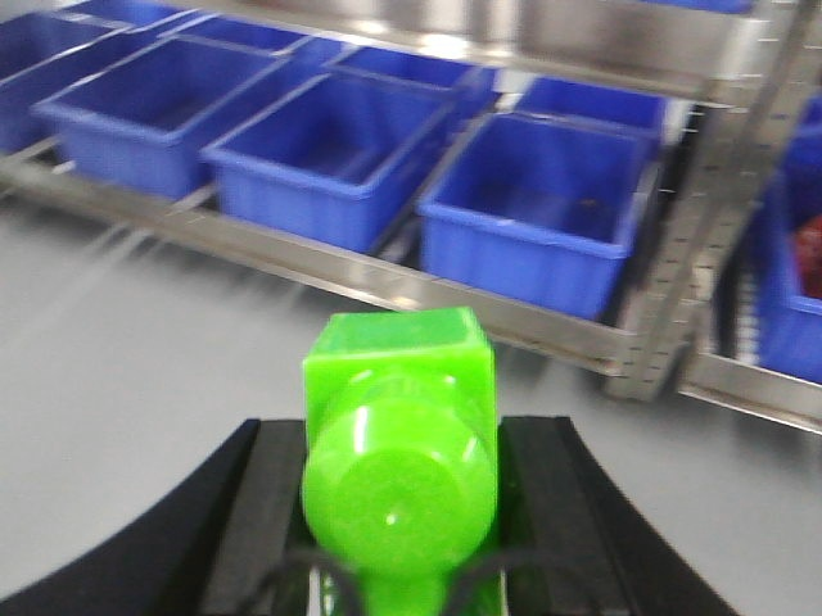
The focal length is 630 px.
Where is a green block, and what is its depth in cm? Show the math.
Location: (402, 411)
Opposite edges: (305, 462), (497, 462)
Size in pixels = 497 - 305 = 192 px
True size ≈ 2.9 cm
Depth = focal length * true size / size in pixels = 630 * 2.9 / 192 = 9.5 cm
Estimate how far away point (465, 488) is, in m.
0.092
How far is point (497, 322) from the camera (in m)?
1.172
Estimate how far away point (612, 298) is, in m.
1.191
